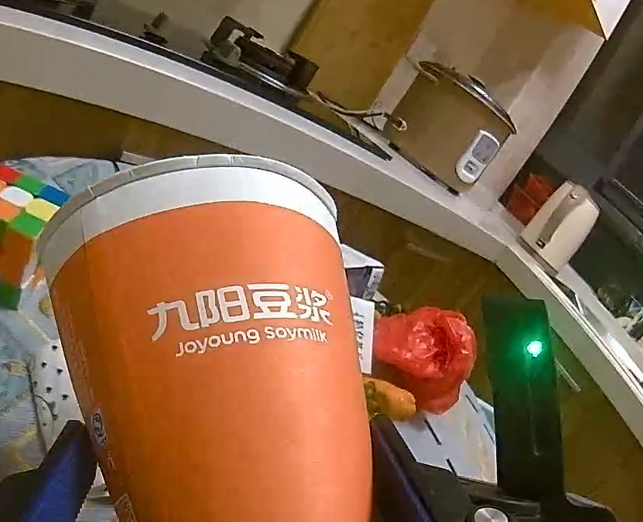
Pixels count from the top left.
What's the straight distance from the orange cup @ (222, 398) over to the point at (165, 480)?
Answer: 2.0 cm
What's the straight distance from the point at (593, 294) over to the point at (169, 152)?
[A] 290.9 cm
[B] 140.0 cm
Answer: B
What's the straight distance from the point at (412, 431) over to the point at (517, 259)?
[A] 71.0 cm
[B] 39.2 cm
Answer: A
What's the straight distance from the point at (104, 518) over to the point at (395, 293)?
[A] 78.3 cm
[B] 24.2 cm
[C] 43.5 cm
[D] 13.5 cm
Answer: A
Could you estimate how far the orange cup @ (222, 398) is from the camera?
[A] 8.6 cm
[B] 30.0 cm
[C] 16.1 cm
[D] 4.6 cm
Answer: A
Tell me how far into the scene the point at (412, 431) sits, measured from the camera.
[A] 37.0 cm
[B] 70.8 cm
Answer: A
